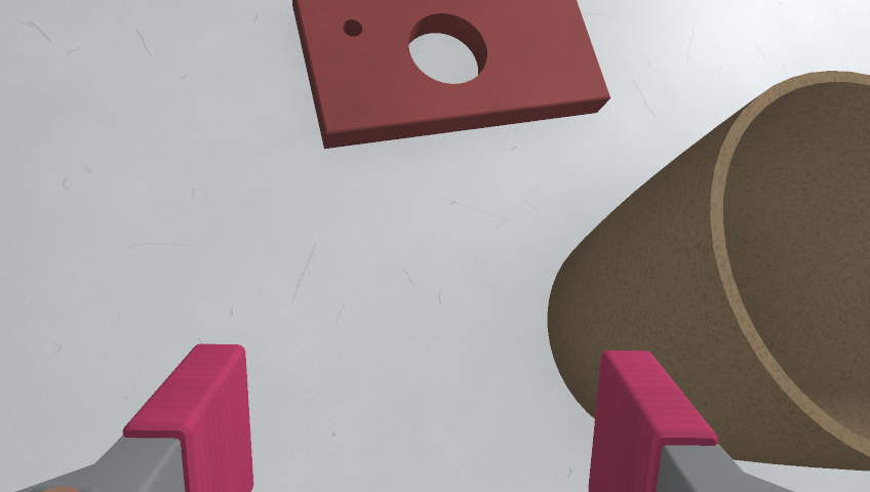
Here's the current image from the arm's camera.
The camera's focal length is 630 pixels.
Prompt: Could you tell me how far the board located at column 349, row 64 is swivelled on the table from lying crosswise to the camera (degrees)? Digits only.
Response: 14

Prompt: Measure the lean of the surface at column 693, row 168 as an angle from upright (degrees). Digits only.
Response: 0

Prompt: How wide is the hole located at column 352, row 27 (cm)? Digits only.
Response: 0.6

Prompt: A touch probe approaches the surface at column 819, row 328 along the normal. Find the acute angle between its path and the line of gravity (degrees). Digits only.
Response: 87

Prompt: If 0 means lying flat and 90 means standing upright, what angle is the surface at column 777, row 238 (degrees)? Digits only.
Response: 87

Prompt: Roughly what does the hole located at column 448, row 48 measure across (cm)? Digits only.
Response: 2.6

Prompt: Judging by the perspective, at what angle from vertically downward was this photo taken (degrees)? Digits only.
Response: 21

